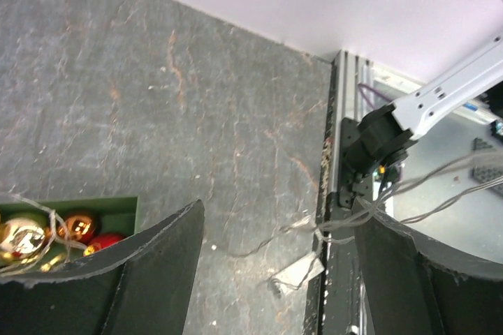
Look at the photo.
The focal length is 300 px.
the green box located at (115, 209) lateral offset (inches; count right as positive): -8
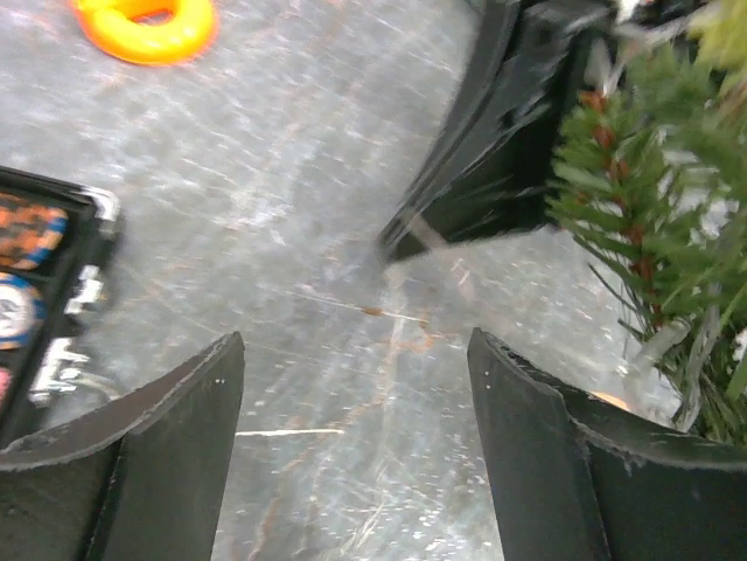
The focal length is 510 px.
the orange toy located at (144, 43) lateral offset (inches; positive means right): -6
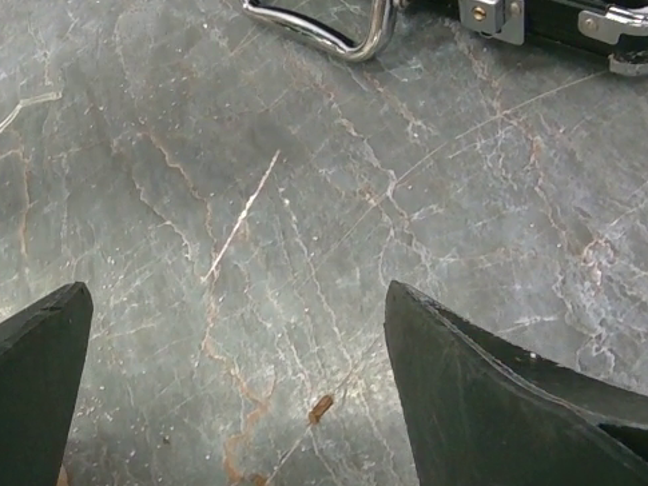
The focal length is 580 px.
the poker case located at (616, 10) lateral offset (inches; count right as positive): 5
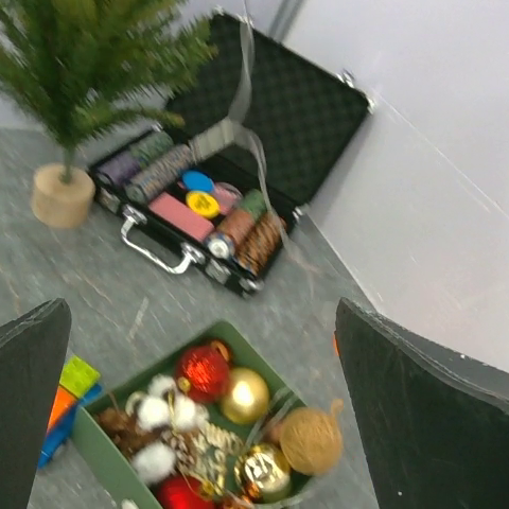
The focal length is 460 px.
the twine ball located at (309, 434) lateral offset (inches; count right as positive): 4
